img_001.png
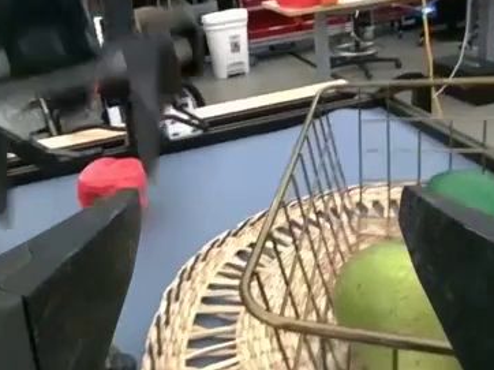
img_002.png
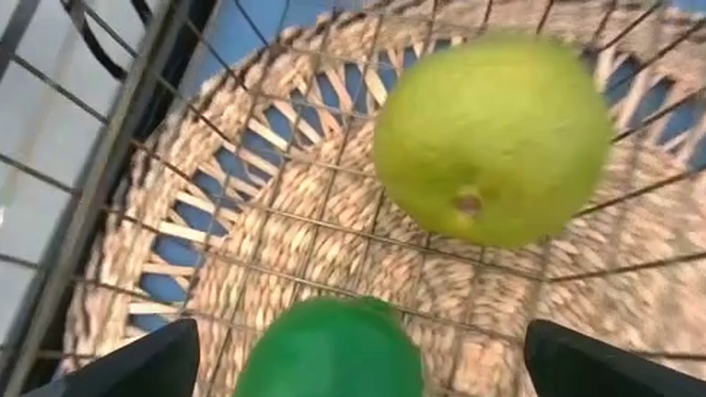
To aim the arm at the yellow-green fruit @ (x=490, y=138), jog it 4.5 cm to the right and 4.3 cm up.
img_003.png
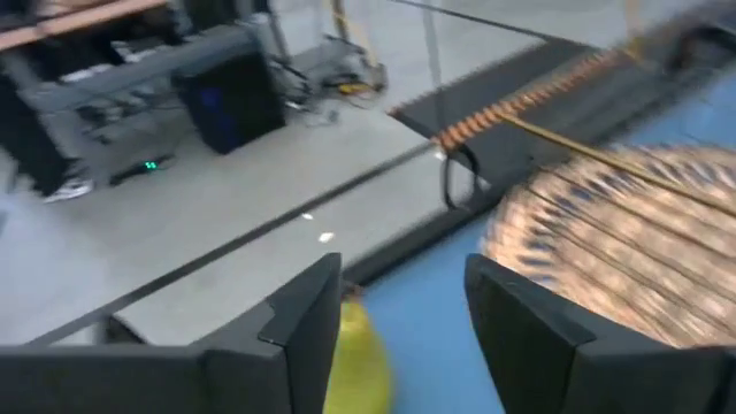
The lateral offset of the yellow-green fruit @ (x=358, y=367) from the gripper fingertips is 1.8 cm to the left.
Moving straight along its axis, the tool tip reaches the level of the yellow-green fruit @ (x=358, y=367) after 7.3 cm.
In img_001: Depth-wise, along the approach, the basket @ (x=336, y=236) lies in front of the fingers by 23.3 cm.
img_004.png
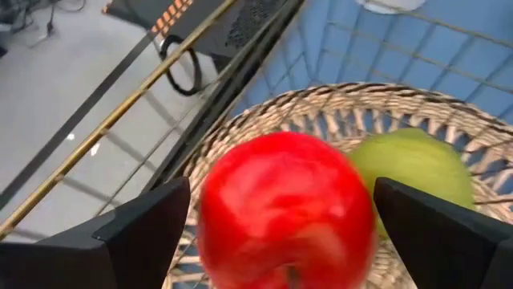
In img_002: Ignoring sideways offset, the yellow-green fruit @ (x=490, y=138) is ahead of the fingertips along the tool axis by 5.9 cm.
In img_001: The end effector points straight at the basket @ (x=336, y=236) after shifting 8.5 cm to the right and 17.0 cm down.
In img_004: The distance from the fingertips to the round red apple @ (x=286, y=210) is 2.2 cm.
